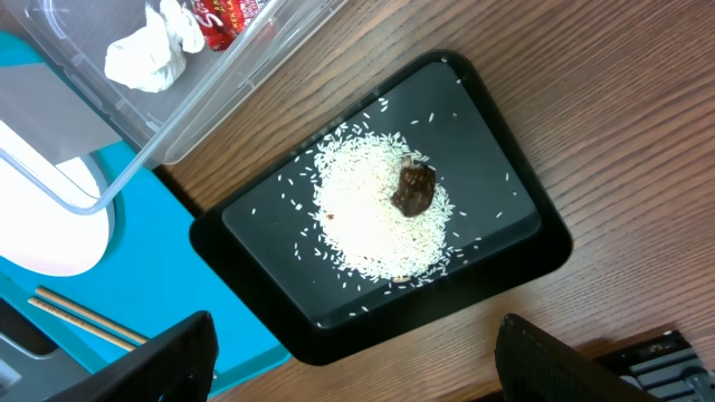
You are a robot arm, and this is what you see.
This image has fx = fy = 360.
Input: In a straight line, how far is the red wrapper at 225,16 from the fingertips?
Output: 245 mm.
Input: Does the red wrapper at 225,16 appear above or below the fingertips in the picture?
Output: Above.
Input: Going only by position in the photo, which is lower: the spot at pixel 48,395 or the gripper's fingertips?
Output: The spot at pixel 48,395.
